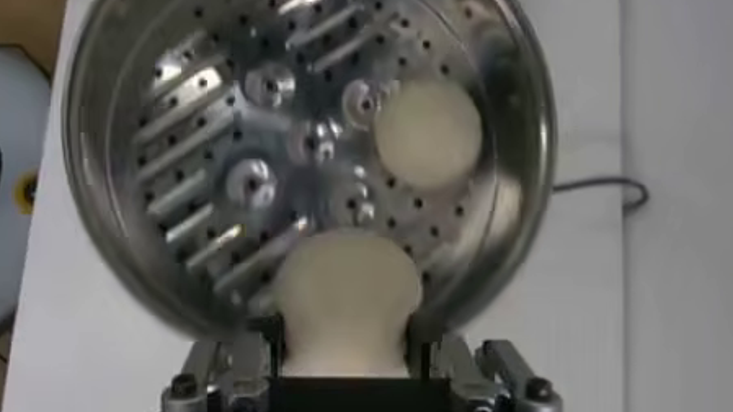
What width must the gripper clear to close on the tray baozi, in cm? 7.3 cm
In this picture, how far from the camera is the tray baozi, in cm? 36.0 cm
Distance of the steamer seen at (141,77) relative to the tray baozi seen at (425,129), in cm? 20.0 cm
